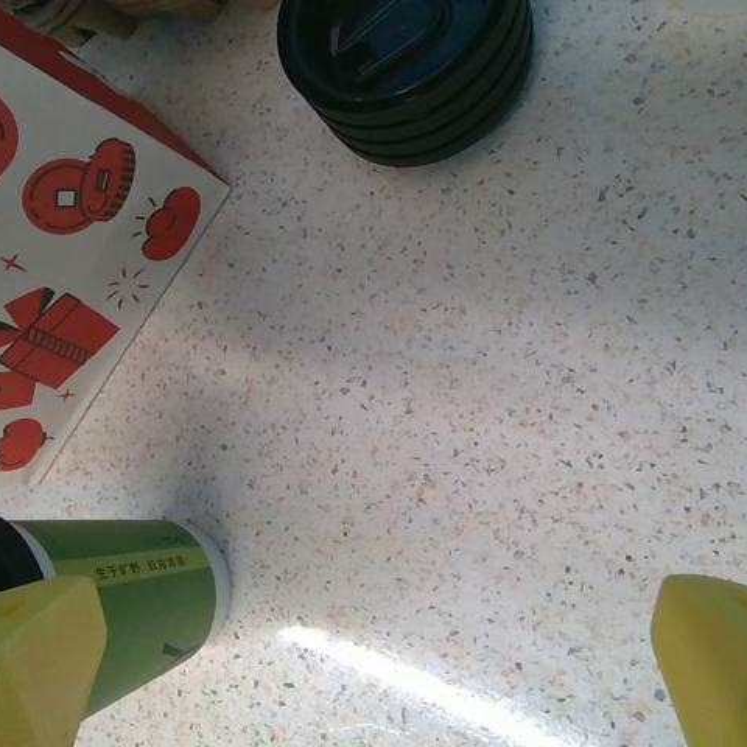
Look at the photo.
Prompt: So how far away from us is the cup at column 131, row 598 in this picture (centimetres)? Return JSON.
Response: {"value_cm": 22.7}

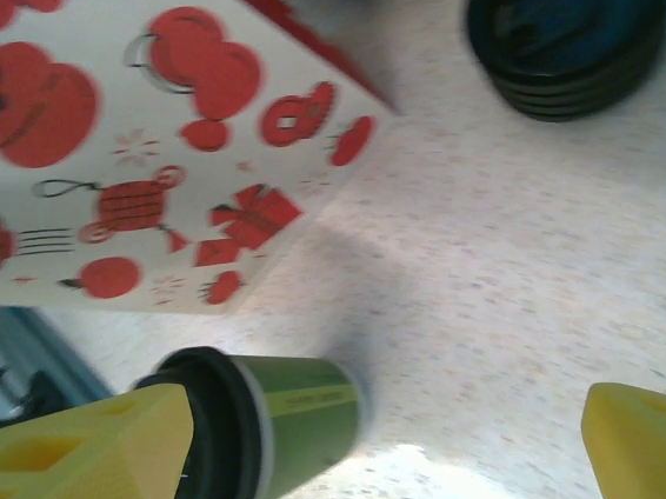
Prompt: So how far away from us is the coffee at column 277, row 419 in this picture (centimetres)? Return JSON.
Response: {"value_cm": 21.2}

